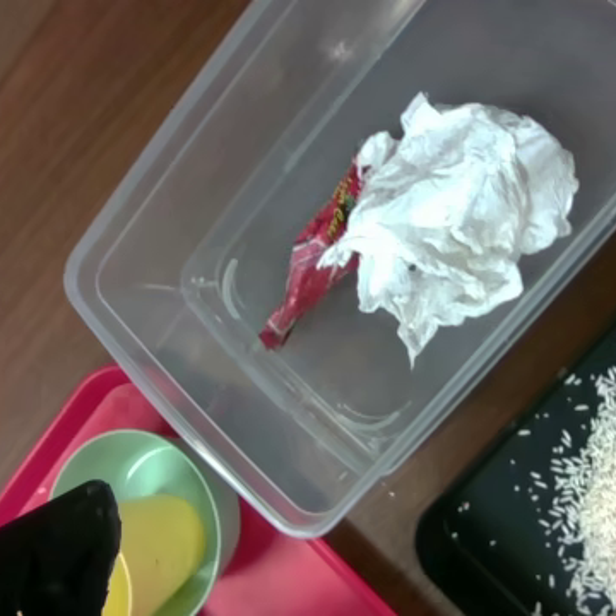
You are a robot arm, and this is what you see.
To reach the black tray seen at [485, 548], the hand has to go right.
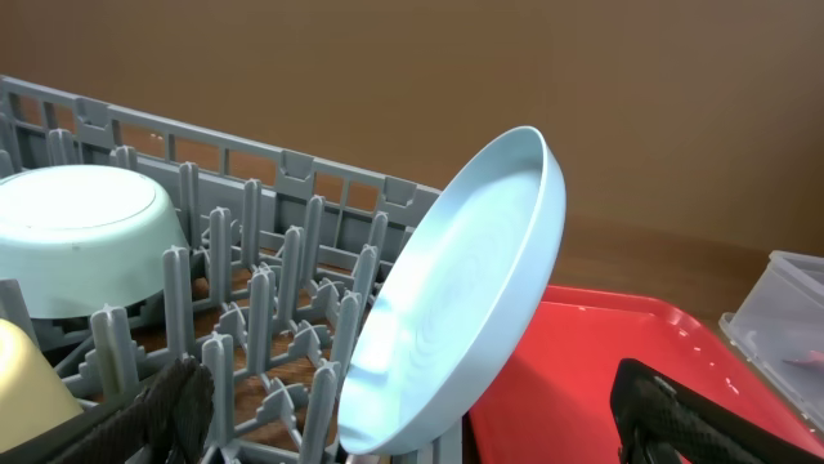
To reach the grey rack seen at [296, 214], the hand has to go left.
